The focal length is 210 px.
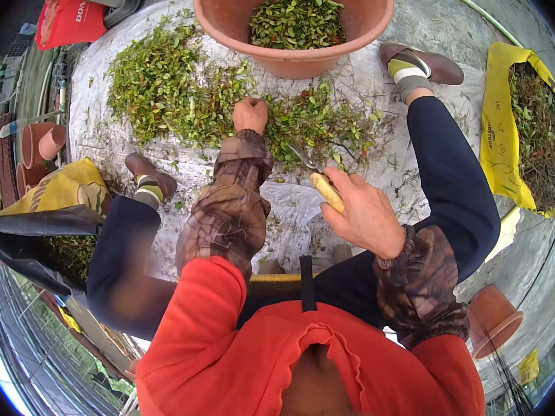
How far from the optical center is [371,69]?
0.399m

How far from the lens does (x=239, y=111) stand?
391 millimetres

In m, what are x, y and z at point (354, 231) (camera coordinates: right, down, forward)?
(0.091, 0.028, 0.239)

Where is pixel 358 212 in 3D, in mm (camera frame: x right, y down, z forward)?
(94, 5, 235)

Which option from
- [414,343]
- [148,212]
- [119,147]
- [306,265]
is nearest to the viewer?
[414,343]

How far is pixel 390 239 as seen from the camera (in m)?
0.225

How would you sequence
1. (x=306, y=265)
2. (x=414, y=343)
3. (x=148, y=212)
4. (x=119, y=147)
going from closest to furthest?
(x=414, y=343) → (x=306, y=265) → (x=148, y=212) → (x=119, y=147)

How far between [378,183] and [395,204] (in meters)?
0.081

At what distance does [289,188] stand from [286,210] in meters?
0.063

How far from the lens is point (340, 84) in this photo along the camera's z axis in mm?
423

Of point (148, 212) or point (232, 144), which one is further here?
point (148, 212)

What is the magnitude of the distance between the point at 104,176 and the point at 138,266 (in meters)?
0.649

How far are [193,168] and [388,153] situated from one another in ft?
1.725

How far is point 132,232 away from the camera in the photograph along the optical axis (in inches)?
16.37

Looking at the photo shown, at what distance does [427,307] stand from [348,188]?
212 mm

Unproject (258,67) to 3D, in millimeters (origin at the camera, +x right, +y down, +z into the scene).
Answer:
(-46, -342, 434)

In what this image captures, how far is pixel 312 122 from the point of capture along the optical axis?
0.454m

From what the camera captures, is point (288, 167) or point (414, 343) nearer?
point (414, 343)

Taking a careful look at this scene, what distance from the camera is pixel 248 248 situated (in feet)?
1.095

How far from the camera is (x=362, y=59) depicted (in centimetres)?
38.9

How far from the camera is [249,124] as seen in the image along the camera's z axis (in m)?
0.372

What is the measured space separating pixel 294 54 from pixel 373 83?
0.314 m

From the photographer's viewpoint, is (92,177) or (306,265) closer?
(306,265)
